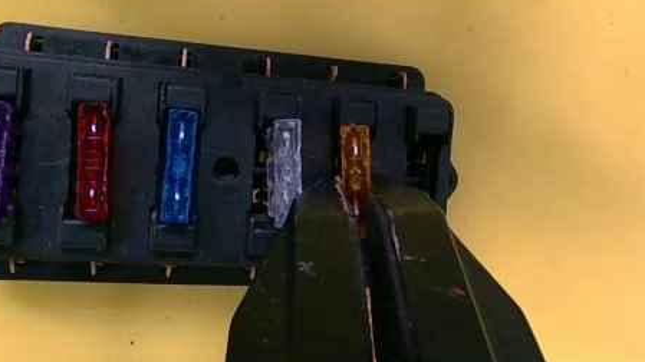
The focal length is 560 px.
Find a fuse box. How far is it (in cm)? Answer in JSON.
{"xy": [125, 160], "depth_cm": 9.9}
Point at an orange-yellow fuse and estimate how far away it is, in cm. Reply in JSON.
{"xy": [355, 135], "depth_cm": 10.3}
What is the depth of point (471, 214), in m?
0.136
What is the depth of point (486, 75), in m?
0.138
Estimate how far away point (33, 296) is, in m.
0.118
